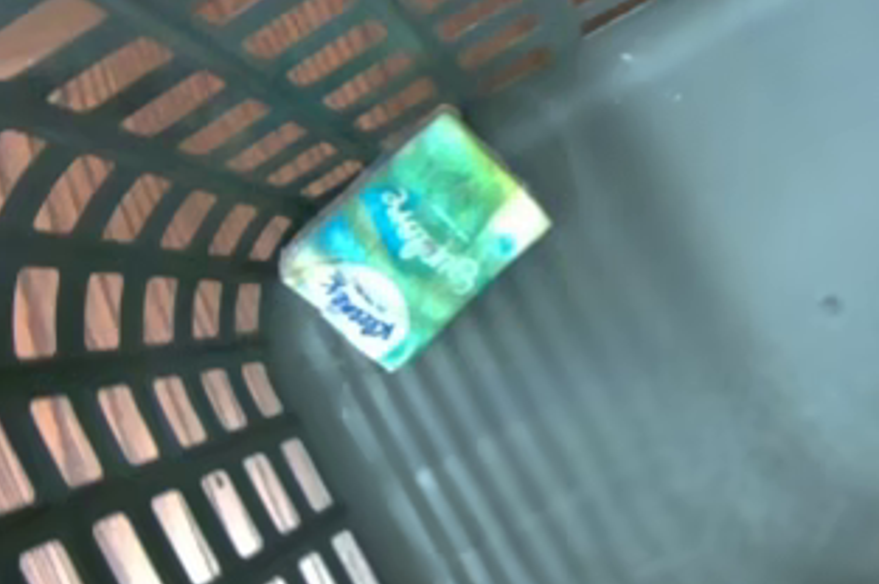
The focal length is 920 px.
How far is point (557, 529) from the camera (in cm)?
32.1
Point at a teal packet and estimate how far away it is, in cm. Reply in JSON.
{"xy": [433, 223], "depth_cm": 28.5}
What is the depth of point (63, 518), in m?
0.21
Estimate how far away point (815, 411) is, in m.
0.31
